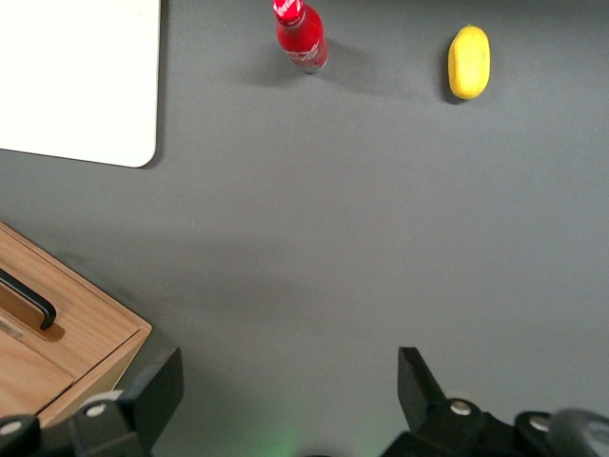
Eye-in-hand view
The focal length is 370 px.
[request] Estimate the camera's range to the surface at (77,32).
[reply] 51.9 cm
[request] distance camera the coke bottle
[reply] 37.0 cm
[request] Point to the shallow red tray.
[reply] The camera can't see the shallow red tray from here.
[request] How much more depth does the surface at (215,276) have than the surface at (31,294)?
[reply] 11.1 cm
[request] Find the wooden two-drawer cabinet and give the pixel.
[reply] (57,334)
